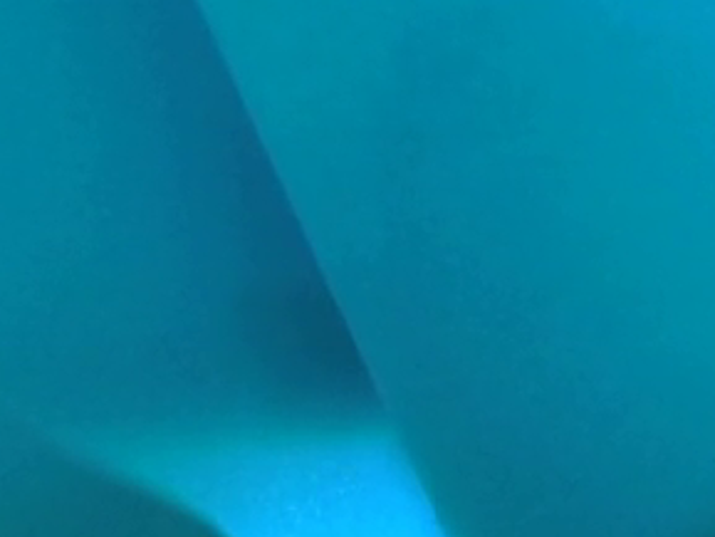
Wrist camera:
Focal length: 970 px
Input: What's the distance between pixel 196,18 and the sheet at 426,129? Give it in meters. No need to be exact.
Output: Pixel 196,18 and the sheet at 426,129 are 0.02 meters apart.
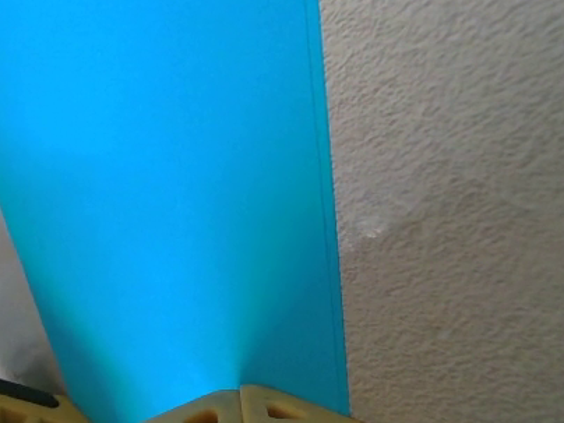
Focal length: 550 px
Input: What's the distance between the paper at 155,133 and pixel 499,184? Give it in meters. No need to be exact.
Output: The paper at 155,133 and pixel 499,184 are 0.05 meters apart.
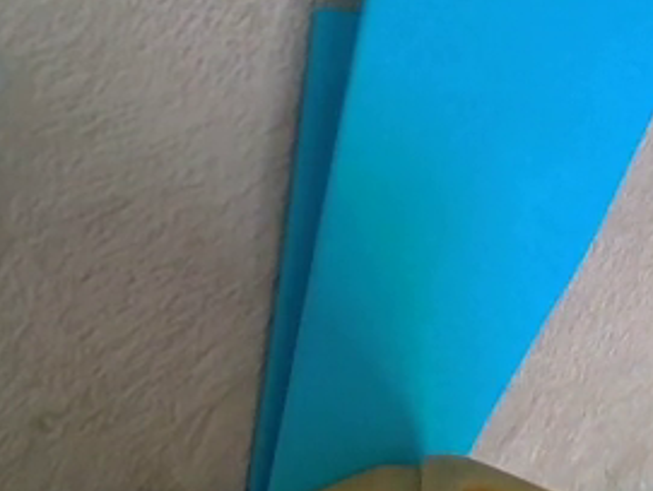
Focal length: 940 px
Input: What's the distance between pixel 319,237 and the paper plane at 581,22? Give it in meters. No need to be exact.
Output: Pixel 319,237 and the paper plane at 581,22 are 0.04 meters apart.
